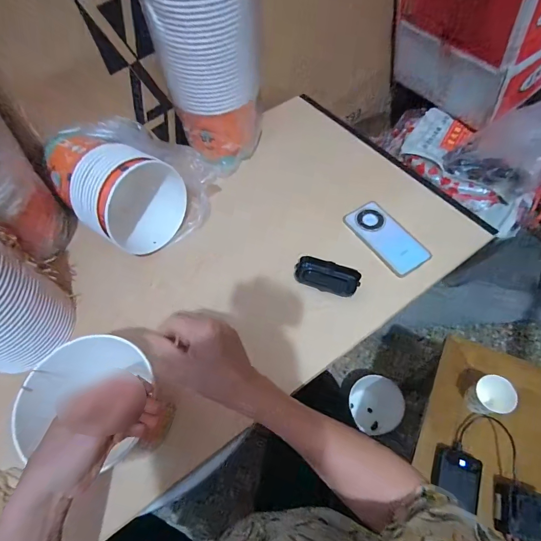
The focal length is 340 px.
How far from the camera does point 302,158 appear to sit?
1.069 m

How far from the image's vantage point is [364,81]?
1.099 meters

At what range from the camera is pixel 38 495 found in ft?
0.954

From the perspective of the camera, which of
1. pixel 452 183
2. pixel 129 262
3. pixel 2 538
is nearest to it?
pixel 2 538

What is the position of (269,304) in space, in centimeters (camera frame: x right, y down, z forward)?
(-0.2, 6.2, 59.9)

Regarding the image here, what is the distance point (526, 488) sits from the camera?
55.2 centimetres

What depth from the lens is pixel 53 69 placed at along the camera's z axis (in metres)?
0.730

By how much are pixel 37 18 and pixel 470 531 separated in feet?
3.364

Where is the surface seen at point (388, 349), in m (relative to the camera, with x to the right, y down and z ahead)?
(0.421, 0.288, 1.192)

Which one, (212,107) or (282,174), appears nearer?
(212,107)

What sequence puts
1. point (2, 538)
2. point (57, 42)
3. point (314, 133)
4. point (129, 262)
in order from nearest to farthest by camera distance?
point (2, 538) < point (129, 262) < point (57, 42) < point (314, 133)

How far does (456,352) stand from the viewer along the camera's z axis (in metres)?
0.709

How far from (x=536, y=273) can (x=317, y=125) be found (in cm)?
103.7

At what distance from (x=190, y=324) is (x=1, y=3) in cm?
68.4

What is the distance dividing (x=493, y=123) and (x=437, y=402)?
757 millimetres

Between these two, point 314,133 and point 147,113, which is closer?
point 147,113

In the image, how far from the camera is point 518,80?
36.23 inches

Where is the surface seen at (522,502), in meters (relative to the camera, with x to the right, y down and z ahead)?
(0.424, 0.392, 0.536)

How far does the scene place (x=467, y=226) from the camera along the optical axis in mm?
649

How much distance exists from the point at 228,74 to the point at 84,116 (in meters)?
0.393

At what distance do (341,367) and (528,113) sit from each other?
873 millimetres

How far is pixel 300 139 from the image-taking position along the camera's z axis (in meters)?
1.050
